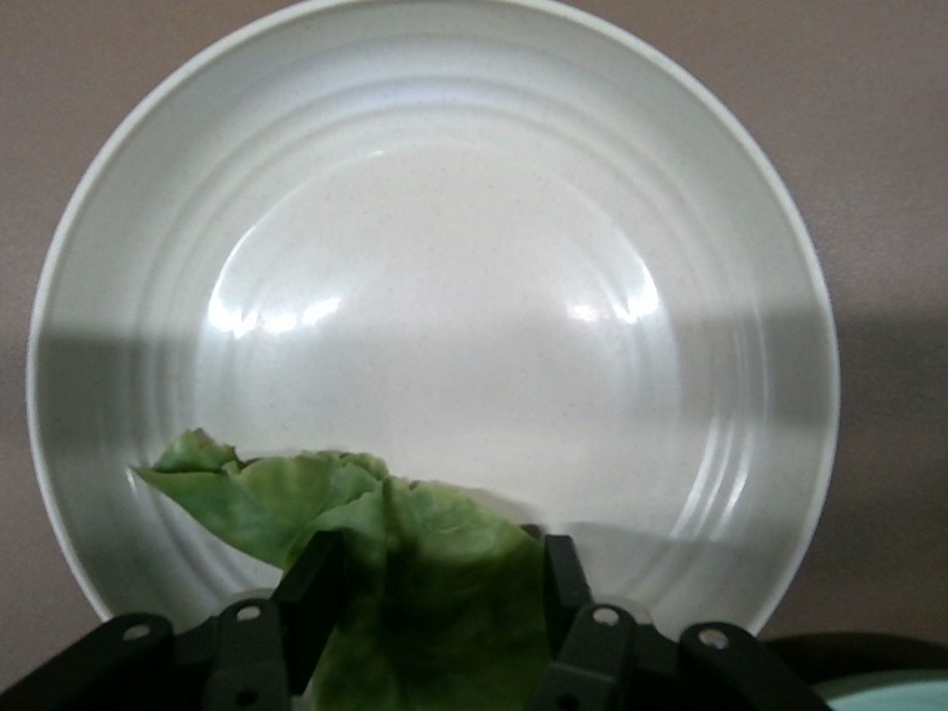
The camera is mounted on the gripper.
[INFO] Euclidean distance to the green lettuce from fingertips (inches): 1
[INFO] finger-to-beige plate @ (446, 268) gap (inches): 3
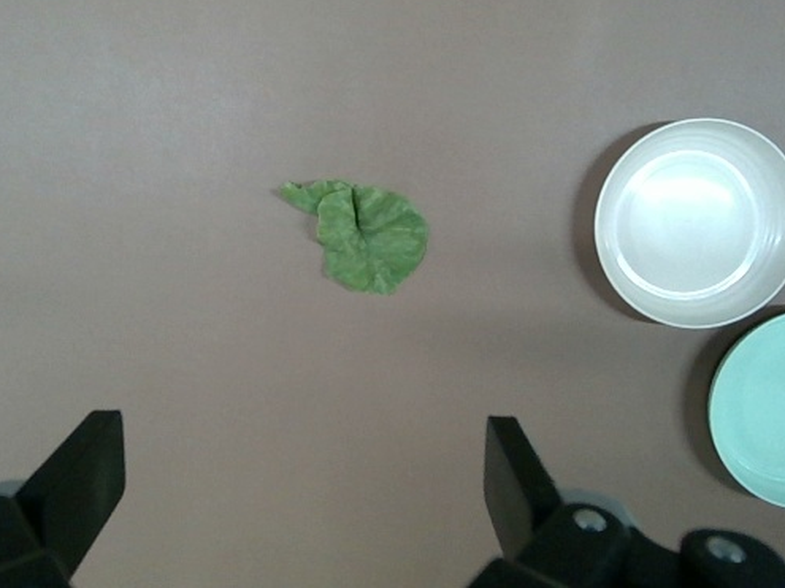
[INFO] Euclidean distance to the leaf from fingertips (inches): 17
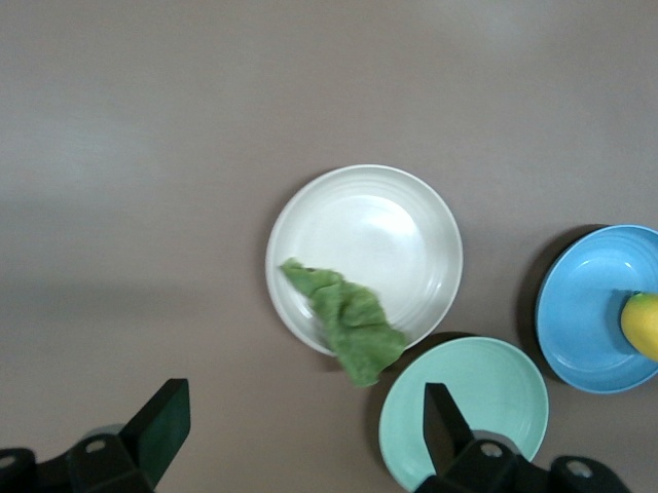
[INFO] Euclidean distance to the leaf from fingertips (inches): 10
